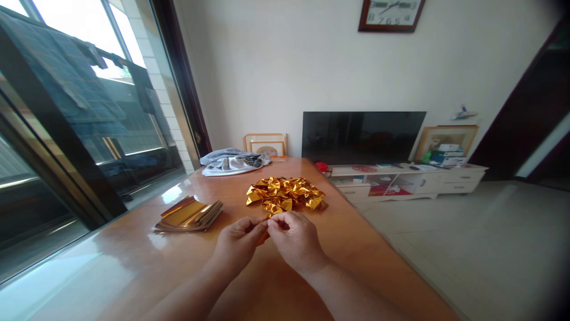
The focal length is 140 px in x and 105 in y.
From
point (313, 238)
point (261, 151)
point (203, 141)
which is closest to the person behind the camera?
point (313, 238)

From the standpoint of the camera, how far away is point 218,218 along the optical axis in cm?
46.2

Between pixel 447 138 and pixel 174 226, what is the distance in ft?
10.019

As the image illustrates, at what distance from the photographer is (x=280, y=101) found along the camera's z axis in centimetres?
135.2

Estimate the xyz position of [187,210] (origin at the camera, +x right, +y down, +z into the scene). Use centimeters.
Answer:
(-31.9, 19.8, 46.1)

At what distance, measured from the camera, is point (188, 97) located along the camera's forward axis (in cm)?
117.4

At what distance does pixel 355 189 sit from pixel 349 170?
0.928 feet

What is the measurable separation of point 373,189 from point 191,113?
6.924 ft

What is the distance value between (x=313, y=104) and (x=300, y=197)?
47.20 inches

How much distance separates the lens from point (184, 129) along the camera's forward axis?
1274 mm

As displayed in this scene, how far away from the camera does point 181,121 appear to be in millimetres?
1242

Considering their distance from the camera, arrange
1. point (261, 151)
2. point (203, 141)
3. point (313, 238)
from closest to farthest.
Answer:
point (313, 238) → point (203, 141) → point (261, 151)

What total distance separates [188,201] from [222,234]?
32.0 centimetres

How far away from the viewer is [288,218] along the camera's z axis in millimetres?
272

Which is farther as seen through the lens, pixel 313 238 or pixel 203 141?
pixel 203 141

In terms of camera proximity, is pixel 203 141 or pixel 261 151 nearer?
pixel 203 141

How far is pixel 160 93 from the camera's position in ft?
3.829

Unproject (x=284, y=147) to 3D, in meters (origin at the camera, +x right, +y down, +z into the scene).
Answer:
(-0.016, -0.263, 1.668)

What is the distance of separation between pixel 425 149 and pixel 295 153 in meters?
1.738

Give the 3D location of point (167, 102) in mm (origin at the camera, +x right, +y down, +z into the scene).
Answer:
(-1004, -693, 1200)

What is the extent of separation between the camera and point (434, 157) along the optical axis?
1817 mm

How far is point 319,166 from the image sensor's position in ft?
4.997
